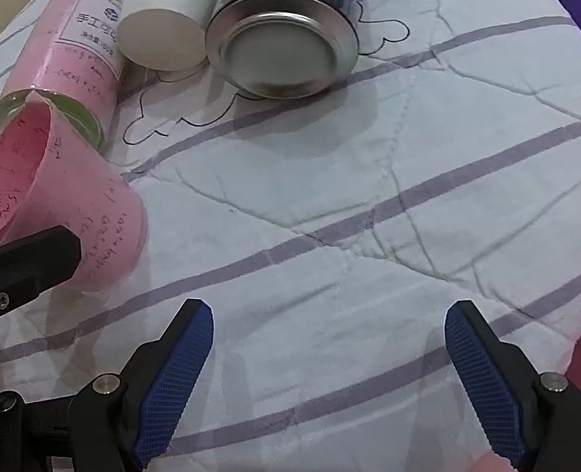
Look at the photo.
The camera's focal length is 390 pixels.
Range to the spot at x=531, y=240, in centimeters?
12.6 centimeters
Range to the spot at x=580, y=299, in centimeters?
12.0 centimeters
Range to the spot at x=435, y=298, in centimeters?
12.8 centimeters
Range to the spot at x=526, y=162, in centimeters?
13.5 centimeters
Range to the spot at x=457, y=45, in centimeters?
16.2 centimeters
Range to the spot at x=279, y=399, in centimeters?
12.8 centimeters
